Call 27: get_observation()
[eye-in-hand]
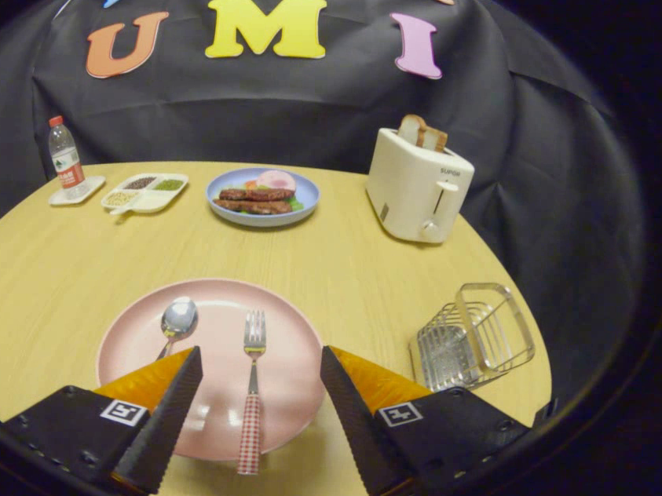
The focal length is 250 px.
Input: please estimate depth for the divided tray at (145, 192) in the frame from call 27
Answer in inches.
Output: It's roughly 15 inches from the lens.
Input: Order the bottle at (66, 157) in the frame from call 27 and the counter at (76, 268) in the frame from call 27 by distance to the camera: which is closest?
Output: It's the counter.
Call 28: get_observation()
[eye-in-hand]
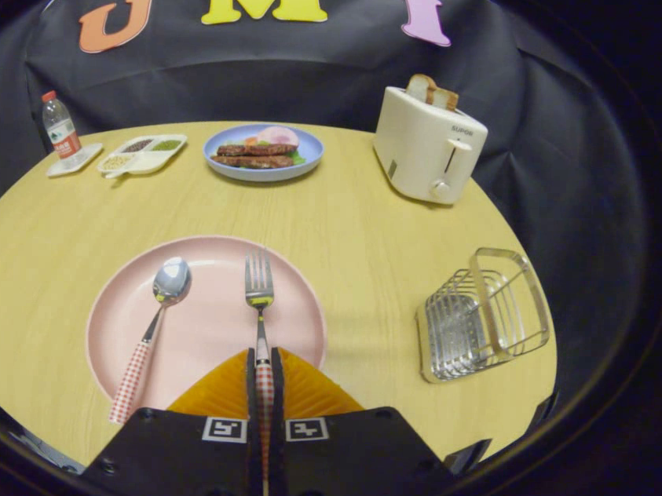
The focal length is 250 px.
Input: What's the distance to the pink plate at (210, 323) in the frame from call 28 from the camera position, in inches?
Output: It's about 8 inches away.
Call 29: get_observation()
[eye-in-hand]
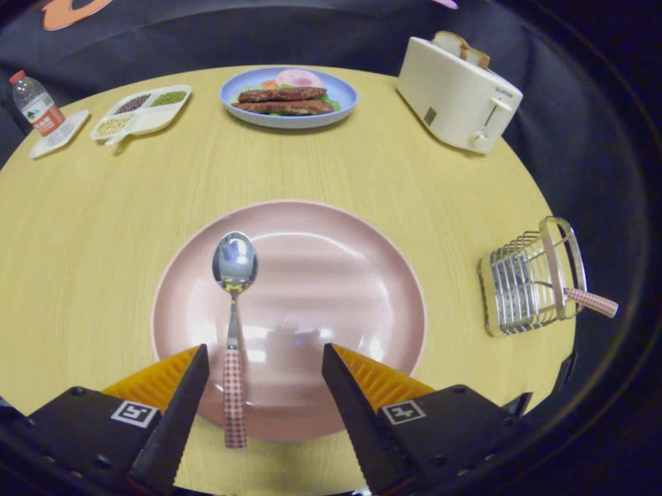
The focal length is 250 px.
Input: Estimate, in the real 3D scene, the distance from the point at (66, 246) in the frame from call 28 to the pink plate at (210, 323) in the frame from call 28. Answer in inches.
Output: Approximately 10 inches.
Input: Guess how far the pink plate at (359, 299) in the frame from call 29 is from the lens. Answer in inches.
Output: It's about 8 inches away.
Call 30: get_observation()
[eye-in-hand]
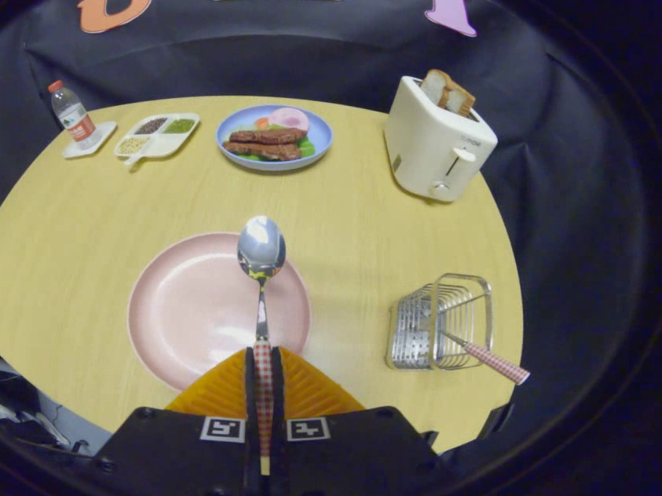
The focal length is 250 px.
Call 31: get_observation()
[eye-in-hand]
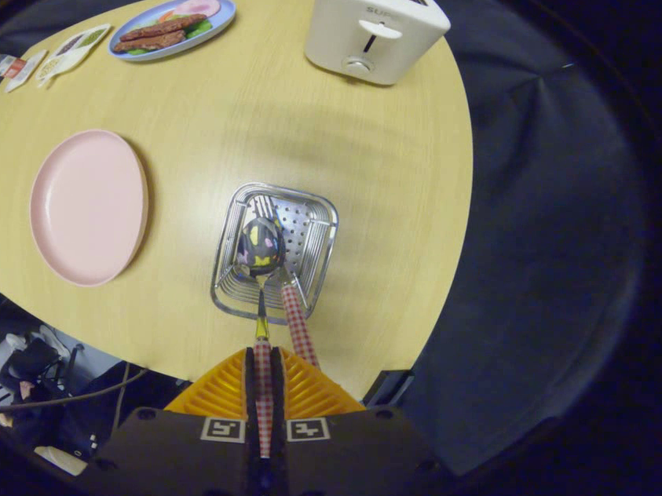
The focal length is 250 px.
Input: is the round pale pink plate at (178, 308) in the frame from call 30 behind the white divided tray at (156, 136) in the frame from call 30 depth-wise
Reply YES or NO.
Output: NO
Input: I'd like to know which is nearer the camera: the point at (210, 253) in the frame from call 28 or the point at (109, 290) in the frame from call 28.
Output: It's the point at (109, 290) in the frame from call 28.
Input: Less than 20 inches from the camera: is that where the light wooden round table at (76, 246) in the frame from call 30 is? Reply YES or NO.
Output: YES
